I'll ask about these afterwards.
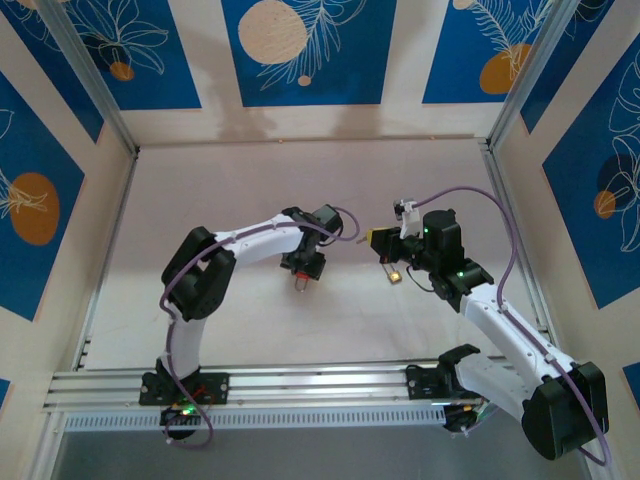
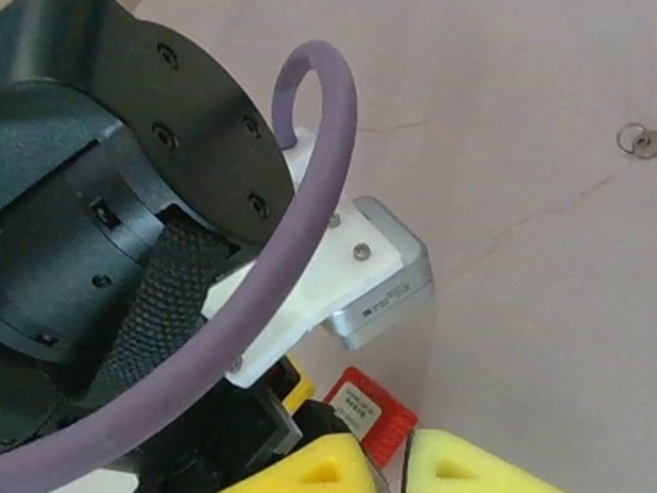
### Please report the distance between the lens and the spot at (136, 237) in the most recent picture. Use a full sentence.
The estimated depth of the spot at (136, 237) in the most recent picture from the camera is 5.5 inches.

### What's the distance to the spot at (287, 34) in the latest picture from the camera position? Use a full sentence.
Seen from the camera, the spot at (287, 34) in the latest picture lies at a depth of 22.1 inches.

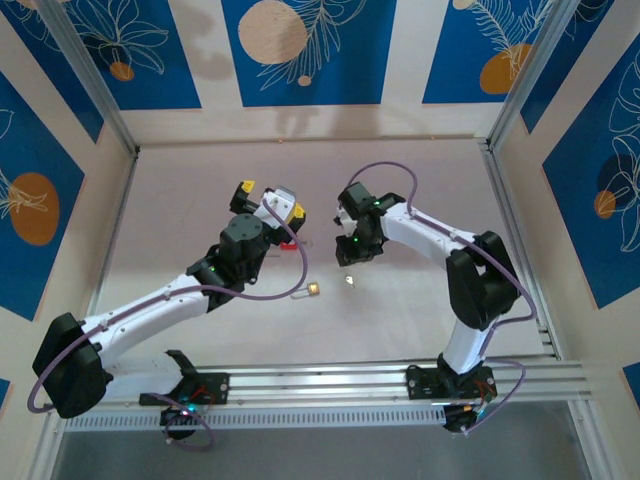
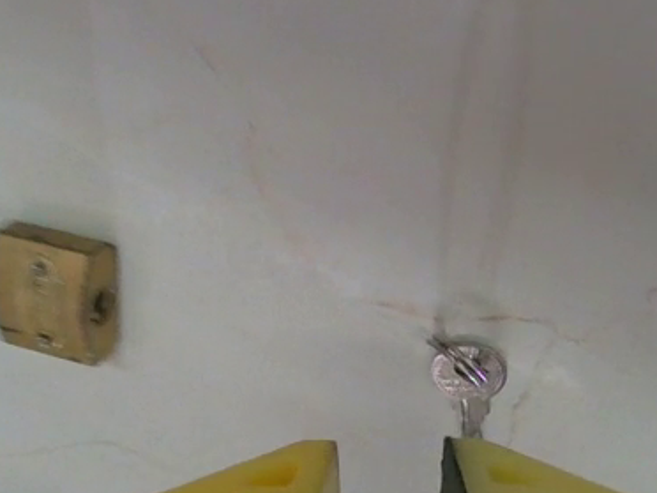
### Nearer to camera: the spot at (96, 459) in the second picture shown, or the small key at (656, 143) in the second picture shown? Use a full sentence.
The spot at (96, 459) in the second picture shown and the small key at (656, 143) in the second picture shown differ in depth, and the closer of them is the spot at (96, 459) in the second picture shown.

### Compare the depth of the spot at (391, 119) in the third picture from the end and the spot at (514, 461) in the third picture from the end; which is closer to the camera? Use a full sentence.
From the camera's viewpoint, the closer of the spot at (391, 119) in the third picture from the end and the spot at (514, 461) in the third picture from the end is the spot at (514, 461) in the third picture from the end.

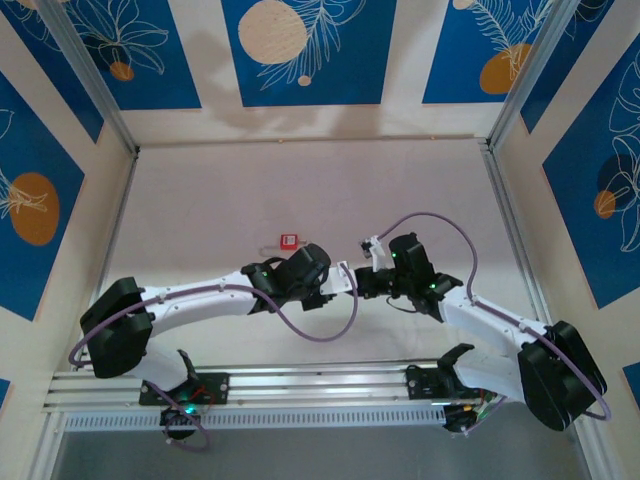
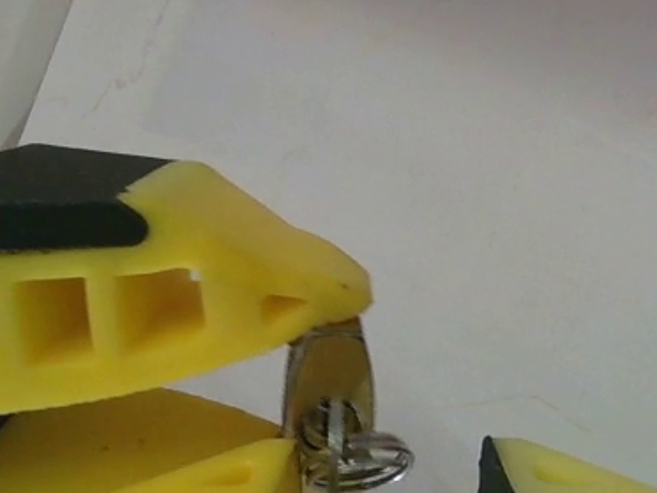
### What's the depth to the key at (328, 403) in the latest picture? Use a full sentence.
The key at (328, 403) in the latest picture sits 3.9 inches from the camera.

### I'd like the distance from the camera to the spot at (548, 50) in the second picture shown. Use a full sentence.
The spot at (548, 50) in the second picture shown sits 15.3 inches from the camera.

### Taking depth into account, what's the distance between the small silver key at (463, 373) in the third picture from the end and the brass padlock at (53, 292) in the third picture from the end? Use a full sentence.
The small silver key at (463, 373) in the third picture from the end and the brass padlock at (53, 292) in the third picture from the end are 3.6 inches apart.

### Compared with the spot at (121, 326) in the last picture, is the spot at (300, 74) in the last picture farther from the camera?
yes

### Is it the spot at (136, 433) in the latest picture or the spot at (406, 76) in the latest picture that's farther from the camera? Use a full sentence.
Of the spot at (136, 433) in the latest picture and the spot at (406, 76) in the latest picture, the one sitting further away is the spot at (406, 76) in the latest picture.

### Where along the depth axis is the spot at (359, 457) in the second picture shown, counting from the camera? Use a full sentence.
Measured from the camera, the spot at (359, 457) in the second picture shown is 3.4 inches away.

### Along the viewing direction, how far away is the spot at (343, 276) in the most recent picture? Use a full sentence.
From where the picture was taken, the spot at (343, 276) in the most recent picture is about 3.9 inches away.

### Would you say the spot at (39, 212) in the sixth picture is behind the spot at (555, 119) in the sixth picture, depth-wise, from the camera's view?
no

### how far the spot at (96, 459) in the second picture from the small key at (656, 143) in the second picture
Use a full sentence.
Measured in 3D, the distance from the spot at (96, 459) in the second picture to the small key at (656, 143) in the second picture is 11.9 inches.

